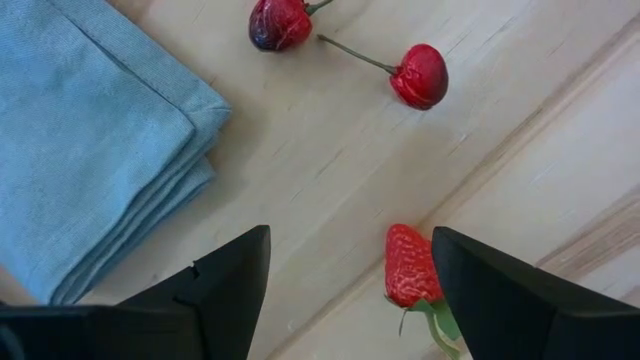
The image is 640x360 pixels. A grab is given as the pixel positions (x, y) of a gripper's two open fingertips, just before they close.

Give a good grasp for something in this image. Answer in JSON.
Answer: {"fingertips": [[363, 107], [445, 21]]}

